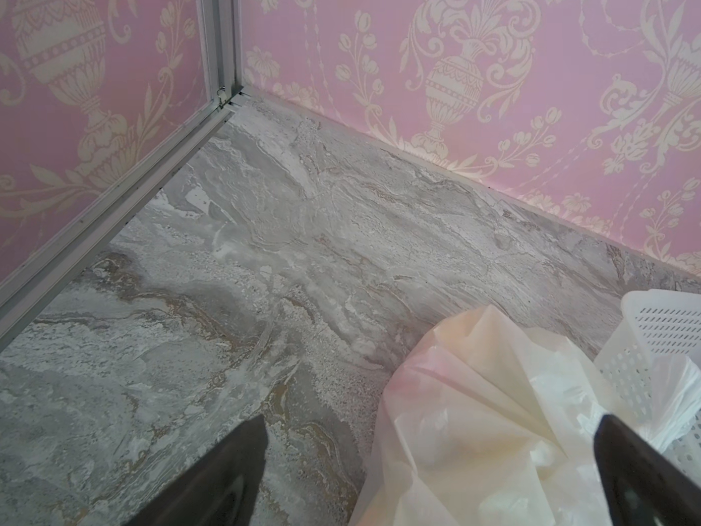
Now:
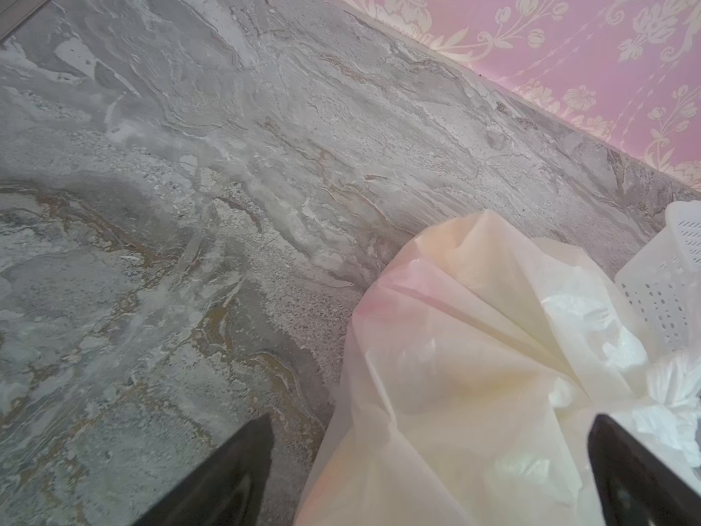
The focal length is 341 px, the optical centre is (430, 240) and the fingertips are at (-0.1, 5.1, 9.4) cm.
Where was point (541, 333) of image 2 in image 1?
[531, 406]
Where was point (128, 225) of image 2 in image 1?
[222, 319]
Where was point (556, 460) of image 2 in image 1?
[533, 502]
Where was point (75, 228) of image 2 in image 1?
[188, 322]
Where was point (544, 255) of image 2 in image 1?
[531, 343]
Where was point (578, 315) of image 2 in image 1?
[558, 391]
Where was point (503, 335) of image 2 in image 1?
[500, 407]
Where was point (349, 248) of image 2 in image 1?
[380, 337]
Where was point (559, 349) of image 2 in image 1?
[544, 419]
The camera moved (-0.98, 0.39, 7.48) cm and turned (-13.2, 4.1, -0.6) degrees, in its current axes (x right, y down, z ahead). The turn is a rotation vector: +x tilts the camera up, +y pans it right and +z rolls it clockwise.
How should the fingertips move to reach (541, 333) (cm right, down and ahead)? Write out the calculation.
Same point in image 1: (531, 406)
Lens distortion: small
Corrected for the turn = (531, 406) rotated by (13.2, -4.1, 0.6) degrees = (497, 316)
Parallax in x = 497 − 541 = -44 px
Pixels from centre = 497 − 430 = 67 px
Depth = (focal length × move right − pixels from centre × move ahead) / parallax = (341 × (-0.98) − 67 × 7.48) / (-44) = (-334.18 − 501.16) / (-44) = -835.34 / (-44) = 19.0 cm
Right of the camera ≈ 6.2 cm
Down from the camera ≈ 4.8 cm
Offset = (right, down, depth) − fingertips = (6.2, 4.8, 19.0) − (-0.1, 5.1, 9.4) = (6.3, -0.3, 9.6) cm
Between the fingers? no
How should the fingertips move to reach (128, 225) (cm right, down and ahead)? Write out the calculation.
Same point in image 1: (222, 319)
Lens distortion: small
Corrected for the turn = (222, 319) rotated by (13.2, -4.1, 0.6) degrees = (193, 239)
Parallax in x = 193 − 128 = 65 px
Pixels from centre = 193 − 430 = -237 px
Depth = (focal length × move right − pixels from centre × move ahead) / parallax = (341 × (-0.98) − (-237) × 7.48) / 65 = (-334.18 − (-1772.76)) / 65 = 1438.58 / 65 = 22.1 cm
Right of the camera ≈ -19.7 cm
Down from the camera ≈ -0.9 cm
Offset = (right, down, depth) − fingertips = (-19.7, -0.9, 22.1) − (-0.1, 5.1, 9.4) = (-19.6, -6.0, 12.7) cm
Between the fingers? no
